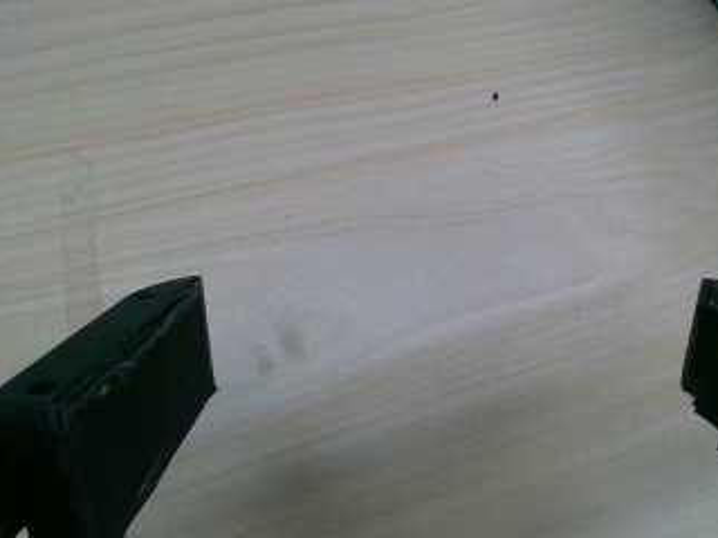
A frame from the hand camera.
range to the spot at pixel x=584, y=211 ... 14.9 cm
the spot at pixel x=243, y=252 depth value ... 14.8 cm
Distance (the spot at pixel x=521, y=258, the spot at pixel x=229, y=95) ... 11.5 cm
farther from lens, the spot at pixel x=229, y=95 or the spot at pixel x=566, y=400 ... The spot at pixel x=229, y=95
